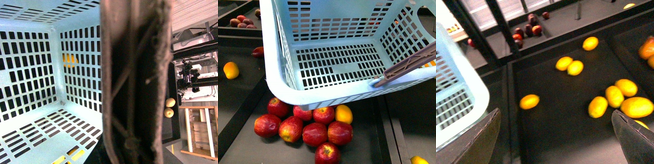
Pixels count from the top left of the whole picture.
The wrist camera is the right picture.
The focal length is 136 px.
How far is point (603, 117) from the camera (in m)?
0.484
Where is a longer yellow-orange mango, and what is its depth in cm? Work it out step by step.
Pixel: (637, 107)
Edge pixels: (637, 97), (637, 118)
Size in pixels = 118 - 97 = 21 px
Real size: about 6.9 cm
Depth = focal length * real size / size in pixels = 136 * 6.9 / 21 = 44.7 cm
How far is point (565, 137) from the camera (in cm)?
47.8
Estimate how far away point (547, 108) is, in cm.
57.5
